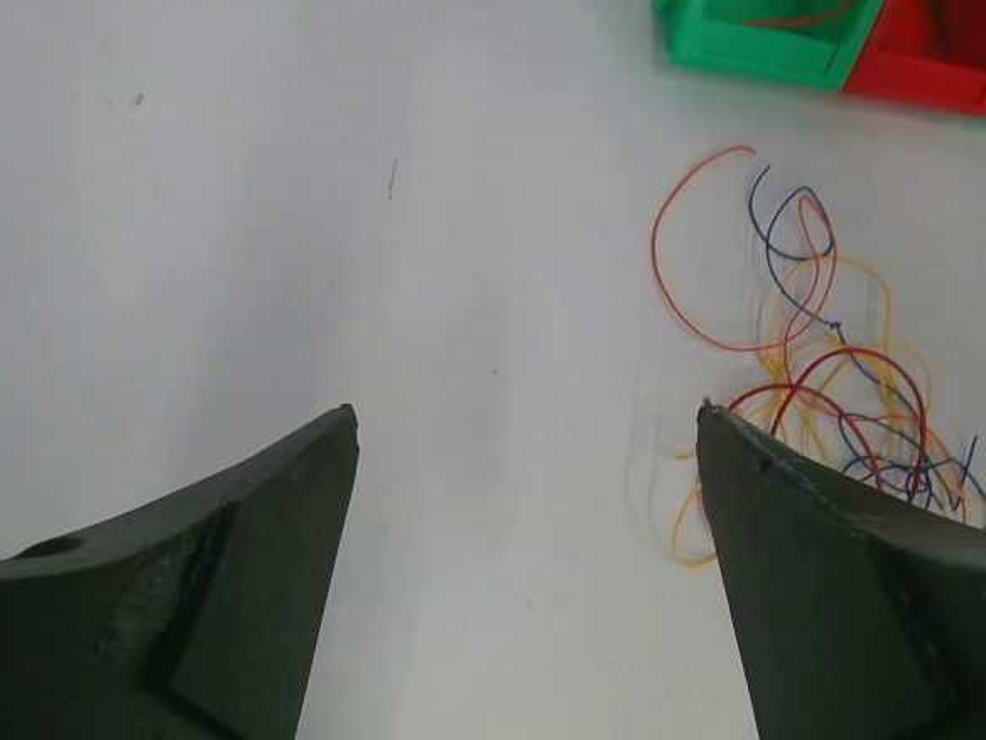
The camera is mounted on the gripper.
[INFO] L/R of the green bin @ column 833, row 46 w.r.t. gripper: right
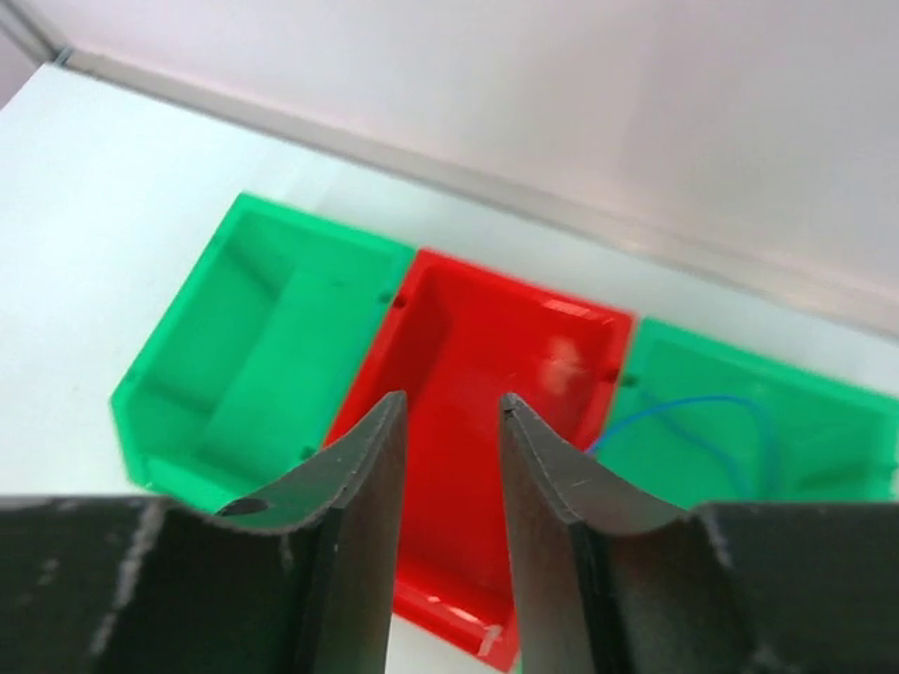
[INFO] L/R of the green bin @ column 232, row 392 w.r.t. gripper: left
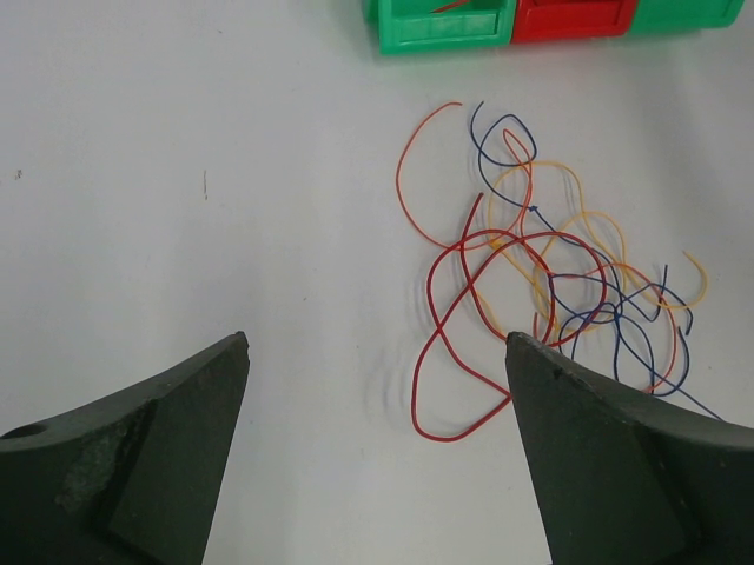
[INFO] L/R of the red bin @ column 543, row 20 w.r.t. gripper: right
